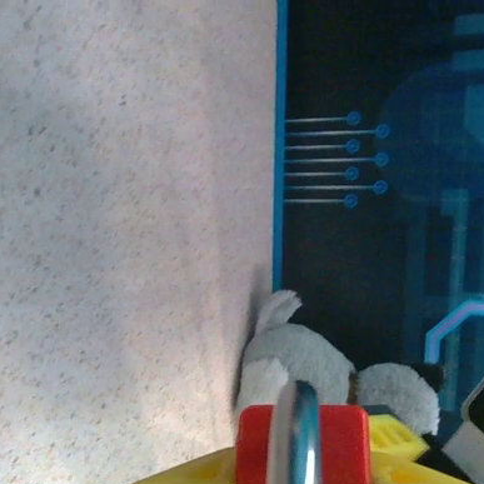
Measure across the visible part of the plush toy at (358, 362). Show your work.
Physical size ≈ 22.8 cm
Edges: (246, 349), (443, 373)
Apparent size = √((443 - 246)² + (373 - 349)²) = 198 px
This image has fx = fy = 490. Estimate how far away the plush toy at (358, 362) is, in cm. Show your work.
Distance = focal length · physical size / apparent size = 490 · 22.8 / 198 = 56.4 cm
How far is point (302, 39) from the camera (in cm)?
66.6
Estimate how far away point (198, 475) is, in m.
0.079
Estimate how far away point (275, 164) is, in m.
0.642
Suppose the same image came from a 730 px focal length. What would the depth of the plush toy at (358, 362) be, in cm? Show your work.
Distance = focal length · physical size / apparent size = 730 · 22.8 / 198 = 84.1 cm
